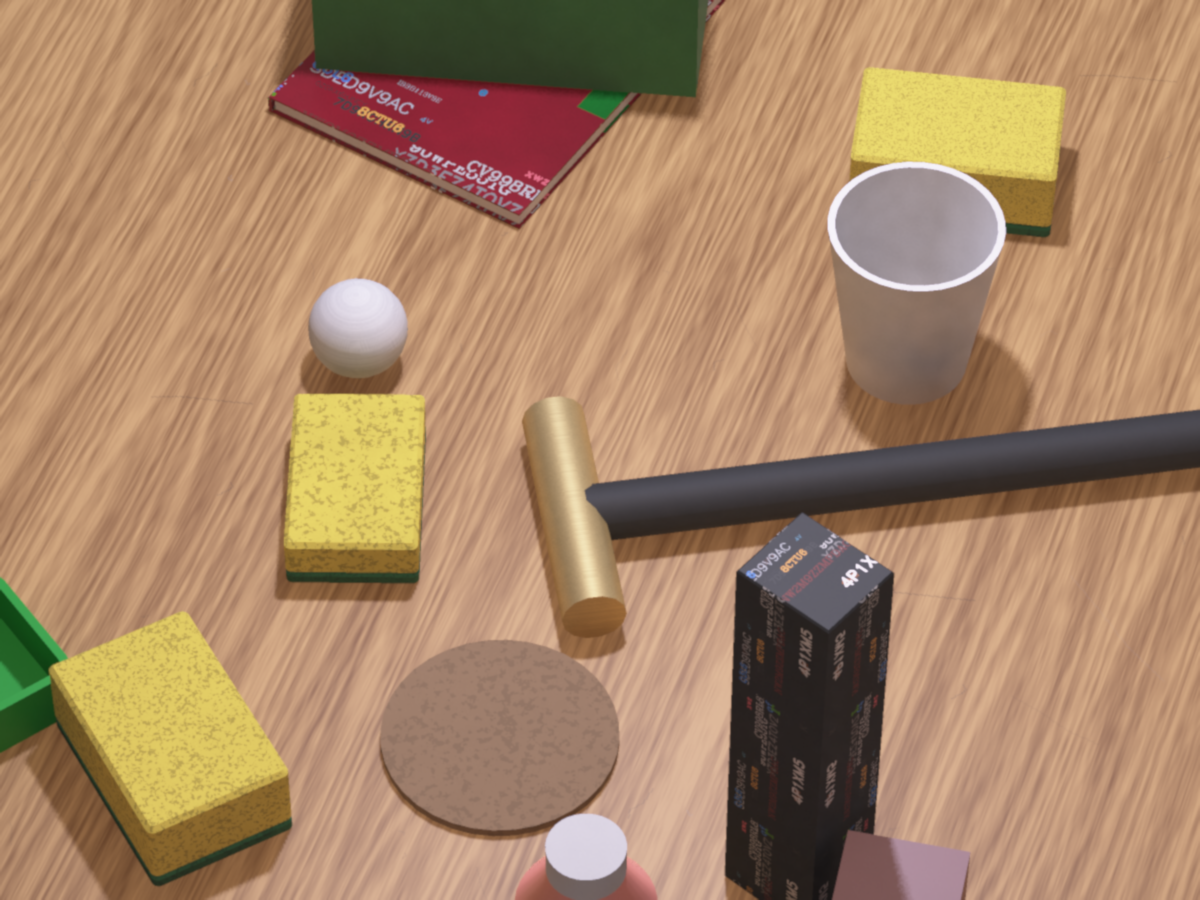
- the hammer at (803,486) camera depth: 1.96 m
- estimated 3D distance, the spot at pixel (1192,790) to the hammer at (803,486): 0.21 m
- Distance (the coaster at (500,737), the sponge at (355,489)): 0.13 m
- line length the spot at pixel (424,495) to the box at (804,710): 0.30 m
- camera range to the sponge at (355,489): 1.95 m
- straight-line distance the spot at pixel (878,486) to the spot at pixel (952,261): 0.12 m
- spatial distance the spot at pixel (486,782) to the spot at pixel (303,840): 0.08 m
